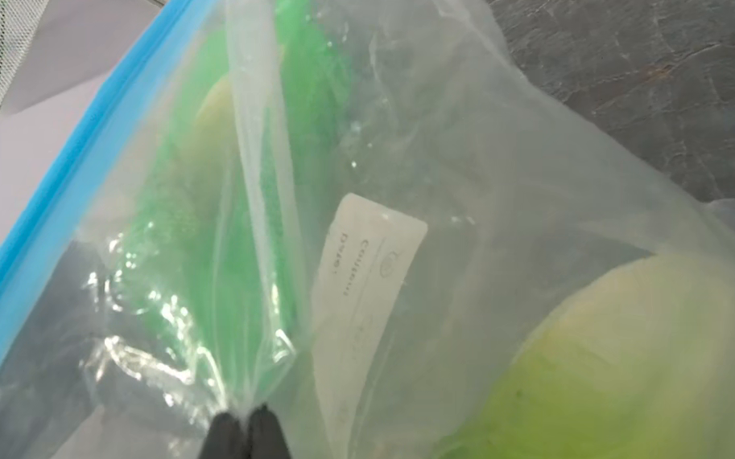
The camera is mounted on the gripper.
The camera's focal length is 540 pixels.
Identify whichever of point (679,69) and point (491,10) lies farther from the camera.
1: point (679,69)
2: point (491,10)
2
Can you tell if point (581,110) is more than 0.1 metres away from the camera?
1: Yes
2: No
1
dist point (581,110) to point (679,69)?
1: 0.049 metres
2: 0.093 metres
1
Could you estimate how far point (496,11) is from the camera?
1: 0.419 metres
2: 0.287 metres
1
